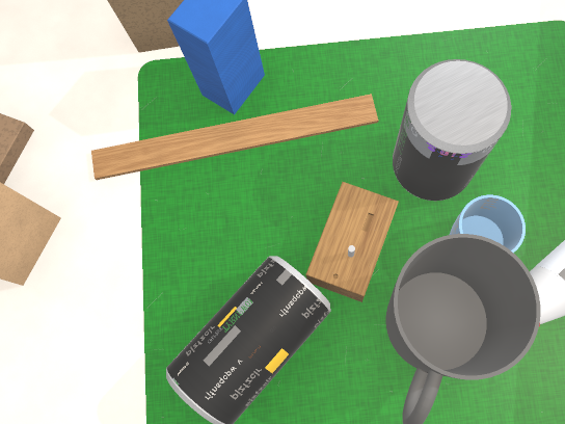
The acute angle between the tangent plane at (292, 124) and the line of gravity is 90°.
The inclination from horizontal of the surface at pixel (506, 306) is 87°.
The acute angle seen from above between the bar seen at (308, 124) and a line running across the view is 11°.
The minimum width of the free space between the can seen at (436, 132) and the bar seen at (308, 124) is 2.7 cm.
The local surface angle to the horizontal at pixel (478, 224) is 0°.
